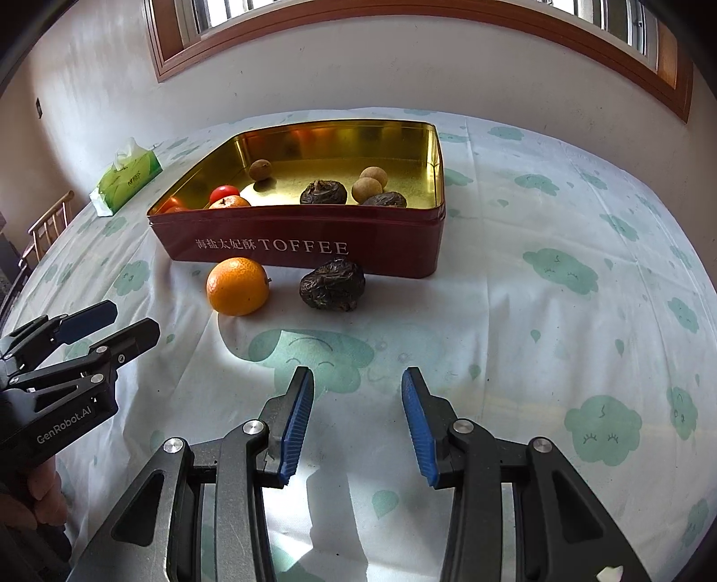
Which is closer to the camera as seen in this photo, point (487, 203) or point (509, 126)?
point (487, 203)

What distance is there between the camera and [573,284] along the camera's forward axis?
0.161 meters

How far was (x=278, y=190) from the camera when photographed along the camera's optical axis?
0.854 feet

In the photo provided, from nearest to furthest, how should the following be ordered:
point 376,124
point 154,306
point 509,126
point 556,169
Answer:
1. point 154,306
2. point 376,124
3. point 556,169
4. point 509,126

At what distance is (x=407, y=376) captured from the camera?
0.114 metres

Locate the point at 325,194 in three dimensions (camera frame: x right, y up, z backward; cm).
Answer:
(-2.5, 8.6, -20.2)

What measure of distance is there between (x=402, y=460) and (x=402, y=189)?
0.221 meters

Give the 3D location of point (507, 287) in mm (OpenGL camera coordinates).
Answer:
(100, 11, -164)

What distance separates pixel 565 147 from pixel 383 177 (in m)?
0.403

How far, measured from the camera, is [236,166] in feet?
0.962

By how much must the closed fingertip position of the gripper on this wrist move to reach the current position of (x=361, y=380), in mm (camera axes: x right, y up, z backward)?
(1, -3, -8)

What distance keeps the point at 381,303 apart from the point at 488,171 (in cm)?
22.4

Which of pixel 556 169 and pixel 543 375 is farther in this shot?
pixel 556 169

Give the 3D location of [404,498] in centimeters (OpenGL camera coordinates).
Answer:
(2.1, -8.7, -10.0)

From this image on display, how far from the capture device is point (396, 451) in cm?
11.4

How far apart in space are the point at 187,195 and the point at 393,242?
0.716 ft

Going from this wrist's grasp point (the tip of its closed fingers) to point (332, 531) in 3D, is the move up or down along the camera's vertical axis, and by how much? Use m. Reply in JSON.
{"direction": "down", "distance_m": 0.065}

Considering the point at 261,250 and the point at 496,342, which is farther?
the point at 261,250

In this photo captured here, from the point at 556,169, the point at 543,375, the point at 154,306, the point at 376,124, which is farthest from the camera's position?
the point at 556,169

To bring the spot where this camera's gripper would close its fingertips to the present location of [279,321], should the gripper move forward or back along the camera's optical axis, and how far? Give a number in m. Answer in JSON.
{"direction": "forward", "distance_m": 0.033}

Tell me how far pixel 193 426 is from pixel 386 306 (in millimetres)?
134

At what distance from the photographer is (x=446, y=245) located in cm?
19.1

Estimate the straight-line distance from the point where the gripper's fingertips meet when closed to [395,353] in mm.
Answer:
27

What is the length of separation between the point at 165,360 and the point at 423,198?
0.242 metres

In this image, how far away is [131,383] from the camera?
14.0cm

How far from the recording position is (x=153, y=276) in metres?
0.201

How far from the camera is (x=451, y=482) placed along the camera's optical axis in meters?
0.062
